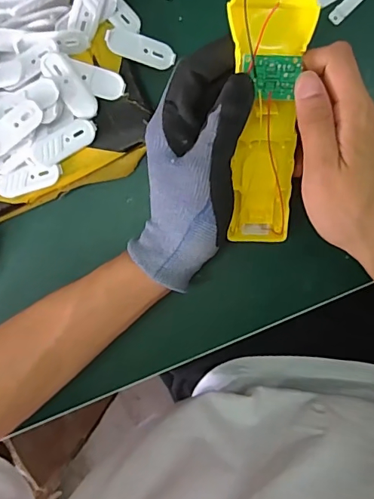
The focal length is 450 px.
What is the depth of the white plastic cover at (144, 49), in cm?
32.8
